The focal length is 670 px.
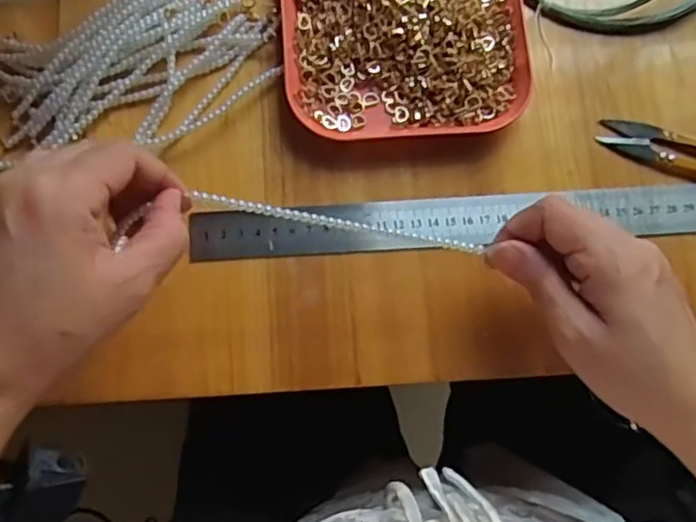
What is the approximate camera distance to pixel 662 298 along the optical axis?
1.010 feet

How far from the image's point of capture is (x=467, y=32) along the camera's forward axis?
0.386 m

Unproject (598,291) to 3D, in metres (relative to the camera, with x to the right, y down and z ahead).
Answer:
(0.114, 0.014, 0.309)

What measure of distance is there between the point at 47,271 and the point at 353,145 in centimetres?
20.0

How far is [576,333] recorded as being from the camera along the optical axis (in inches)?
12.21

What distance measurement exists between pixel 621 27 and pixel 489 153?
0.384 ft

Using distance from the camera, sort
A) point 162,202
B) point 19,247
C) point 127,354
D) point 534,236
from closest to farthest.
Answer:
point 19,247 < point 162,202 < point 534,236 < point 127,354

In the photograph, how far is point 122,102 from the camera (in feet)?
1.277

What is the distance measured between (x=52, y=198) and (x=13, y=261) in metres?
0.027

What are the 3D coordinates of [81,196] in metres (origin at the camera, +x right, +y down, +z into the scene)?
(-0.102, -0.025, 0.252)

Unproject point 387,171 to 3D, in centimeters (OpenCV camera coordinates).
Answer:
(2.3, -5.3, 39.3)

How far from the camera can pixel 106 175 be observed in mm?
264

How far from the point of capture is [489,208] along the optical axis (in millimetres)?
391

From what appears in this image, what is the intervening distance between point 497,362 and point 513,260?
2.72 inches

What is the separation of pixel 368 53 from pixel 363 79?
0.015 meters

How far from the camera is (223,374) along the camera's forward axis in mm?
367

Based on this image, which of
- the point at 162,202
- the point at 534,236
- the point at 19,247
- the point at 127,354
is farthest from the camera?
the point at 127,354

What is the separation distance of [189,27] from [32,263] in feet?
0.679

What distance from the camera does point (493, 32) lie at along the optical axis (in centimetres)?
39.6

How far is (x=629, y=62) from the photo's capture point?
41.2 centimetres

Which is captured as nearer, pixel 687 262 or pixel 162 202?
pixel 162 202

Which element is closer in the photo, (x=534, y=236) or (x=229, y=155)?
(x=534, y=236)

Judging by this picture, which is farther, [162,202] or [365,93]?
[365,93]
